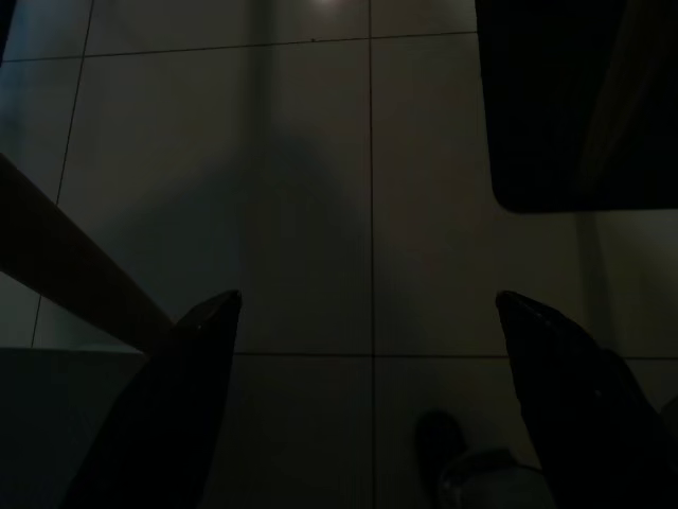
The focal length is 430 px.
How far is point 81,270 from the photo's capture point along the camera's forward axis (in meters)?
0.306

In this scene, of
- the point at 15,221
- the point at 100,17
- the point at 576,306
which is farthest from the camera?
the point at 100,17

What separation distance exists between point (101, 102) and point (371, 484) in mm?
851

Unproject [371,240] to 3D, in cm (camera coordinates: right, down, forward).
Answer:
(5.0, -2.0, 72.2)

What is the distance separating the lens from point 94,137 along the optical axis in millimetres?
843

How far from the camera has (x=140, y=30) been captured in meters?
0.890

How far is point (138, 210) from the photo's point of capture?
2.626 ft

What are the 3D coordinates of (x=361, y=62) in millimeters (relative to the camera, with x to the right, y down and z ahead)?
(40, -362, 827)

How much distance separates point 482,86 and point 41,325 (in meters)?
0.893

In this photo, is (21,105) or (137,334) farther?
(21,105)

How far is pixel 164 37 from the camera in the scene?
880 mm

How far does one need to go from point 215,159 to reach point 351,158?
25.6cm

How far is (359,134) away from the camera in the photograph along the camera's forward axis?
2.586 feet

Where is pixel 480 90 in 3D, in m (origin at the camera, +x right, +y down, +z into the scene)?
(0.252, -0.292, 0.783)

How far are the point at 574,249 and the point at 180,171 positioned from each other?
2.286ft

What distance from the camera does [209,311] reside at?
9.6 centimetres

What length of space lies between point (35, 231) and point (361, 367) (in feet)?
1.625

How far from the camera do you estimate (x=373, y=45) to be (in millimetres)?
832

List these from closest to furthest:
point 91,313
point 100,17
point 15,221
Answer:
point 15,221
point 91,313
point 100,17

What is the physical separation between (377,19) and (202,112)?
386 millimetres

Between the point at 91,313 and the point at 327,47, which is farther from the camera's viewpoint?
the point at 327,47

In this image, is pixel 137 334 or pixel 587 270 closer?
pixel 137 334

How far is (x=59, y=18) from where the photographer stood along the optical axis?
92.7 centimetres
